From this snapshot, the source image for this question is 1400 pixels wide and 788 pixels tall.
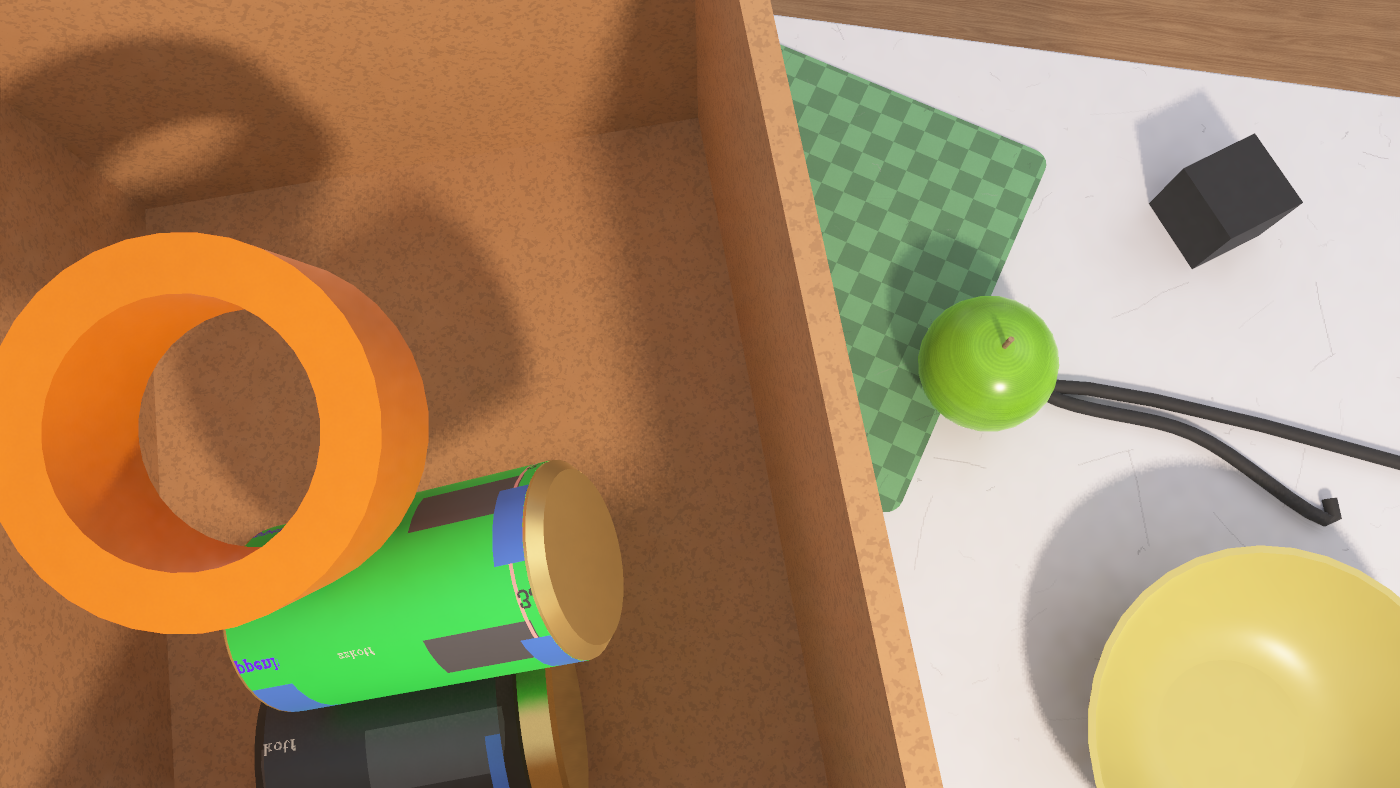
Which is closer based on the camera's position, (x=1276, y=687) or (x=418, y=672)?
(x=418, y=672)

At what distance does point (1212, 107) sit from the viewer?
0.530 metres

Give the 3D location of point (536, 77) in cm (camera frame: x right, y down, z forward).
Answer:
(-7.4, -14.3, 46.5)

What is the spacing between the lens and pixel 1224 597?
1.485ft

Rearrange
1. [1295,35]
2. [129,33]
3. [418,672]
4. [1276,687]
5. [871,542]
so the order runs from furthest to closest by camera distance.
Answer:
[1295,35], [1276,687], [129,33], [418,672], [871,542]

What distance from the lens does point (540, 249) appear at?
1.673ft

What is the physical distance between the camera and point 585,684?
46.0cm

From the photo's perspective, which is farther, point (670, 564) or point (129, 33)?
point (670, 564)

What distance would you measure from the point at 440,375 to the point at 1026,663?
0.997 feet

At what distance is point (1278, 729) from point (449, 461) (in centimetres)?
39.2

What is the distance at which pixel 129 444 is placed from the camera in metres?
0.322

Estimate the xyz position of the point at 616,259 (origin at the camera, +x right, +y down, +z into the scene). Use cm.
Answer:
(-4.1, -6.6, 50.8)

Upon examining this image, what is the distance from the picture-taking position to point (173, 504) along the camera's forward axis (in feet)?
1.579

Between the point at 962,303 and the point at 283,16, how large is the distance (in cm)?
30.4

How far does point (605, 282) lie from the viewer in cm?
50.5

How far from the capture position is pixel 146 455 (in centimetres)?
47.7

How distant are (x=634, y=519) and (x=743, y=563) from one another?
0.054 metres
